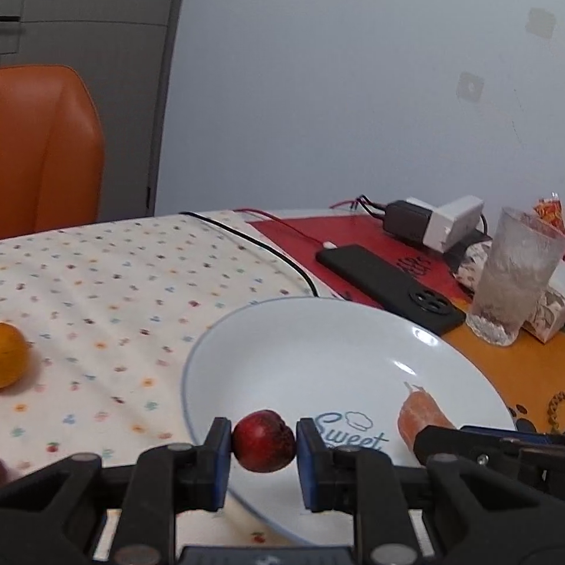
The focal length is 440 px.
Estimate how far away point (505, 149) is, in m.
0.682
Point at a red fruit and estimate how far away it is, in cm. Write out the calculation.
Position in the image: (264, 439)
Edges: (249, 414), (277, 471)
Size in the image = √((277 − 249)² + (471 − 414)²) = 64 px
Physical size ≈ 2.1 cm
Depth = focal length × physical size ÷ size in the image = 440 × 2.1 ÷ 64 = 14.4 cm
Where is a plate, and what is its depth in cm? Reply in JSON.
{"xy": [331, 356], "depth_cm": 31.9}
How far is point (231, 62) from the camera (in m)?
1.292
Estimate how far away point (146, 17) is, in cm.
143.1
